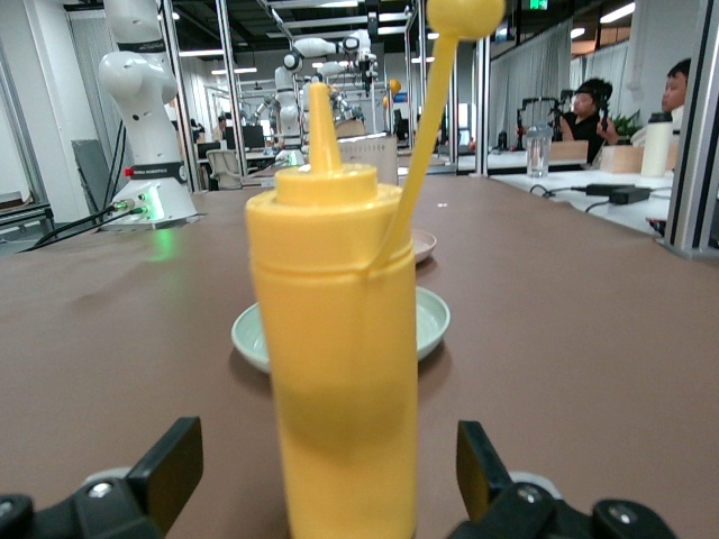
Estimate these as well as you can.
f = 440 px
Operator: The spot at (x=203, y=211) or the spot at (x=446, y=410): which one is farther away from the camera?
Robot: the spot at (x=203, y=211)
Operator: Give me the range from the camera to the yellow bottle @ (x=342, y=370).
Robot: 6.0 in
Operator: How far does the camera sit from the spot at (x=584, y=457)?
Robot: 9.8 in
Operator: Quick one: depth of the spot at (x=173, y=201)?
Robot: 42.6 in
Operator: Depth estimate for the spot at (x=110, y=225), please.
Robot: 41.4 in
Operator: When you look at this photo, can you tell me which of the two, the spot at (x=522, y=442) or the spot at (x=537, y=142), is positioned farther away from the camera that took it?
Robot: the spot at (x=537, y=142)
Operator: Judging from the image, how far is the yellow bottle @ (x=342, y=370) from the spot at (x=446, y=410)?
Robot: 6.8 in
